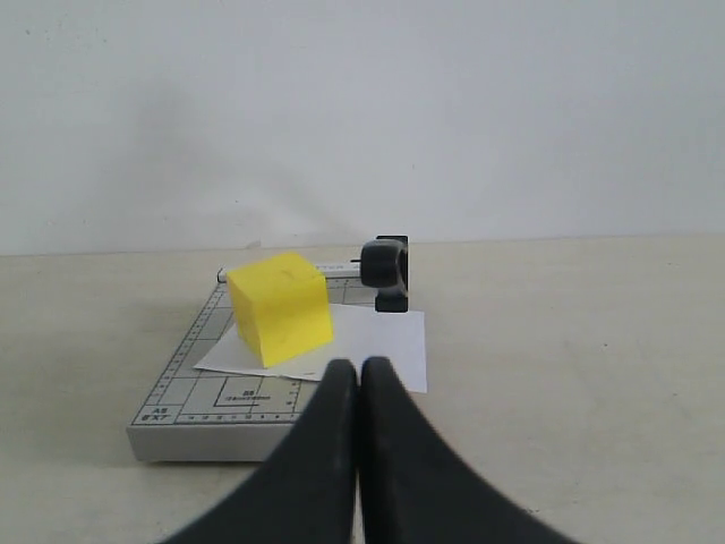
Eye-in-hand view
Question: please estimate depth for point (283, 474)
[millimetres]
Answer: 74 millimetres.

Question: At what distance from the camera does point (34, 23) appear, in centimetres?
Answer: 64.3 centimetres.

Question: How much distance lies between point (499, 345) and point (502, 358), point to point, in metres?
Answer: 0.019 metres.

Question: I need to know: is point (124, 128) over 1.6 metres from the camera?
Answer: Nope.

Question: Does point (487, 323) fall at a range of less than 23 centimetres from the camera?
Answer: Nope.

